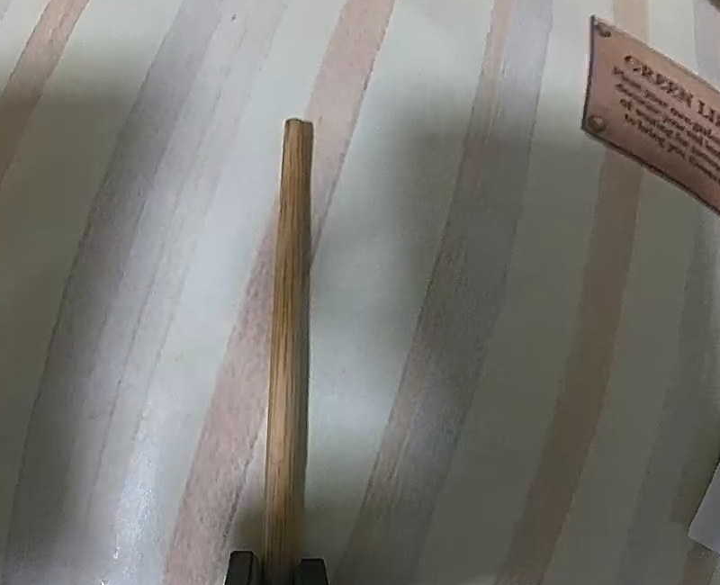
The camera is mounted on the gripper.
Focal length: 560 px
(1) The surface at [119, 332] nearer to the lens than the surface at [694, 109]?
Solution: yes
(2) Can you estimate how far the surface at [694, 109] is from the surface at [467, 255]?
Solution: approx. 93 mm
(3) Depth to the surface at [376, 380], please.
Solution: approx. 112 mm
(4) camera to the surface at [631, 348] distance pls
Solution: approx. 121 mm
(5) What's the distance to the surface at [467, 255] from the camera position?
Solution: approx. 119 mm
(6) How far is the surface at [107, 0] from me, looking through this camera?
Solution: approx. 118 mm
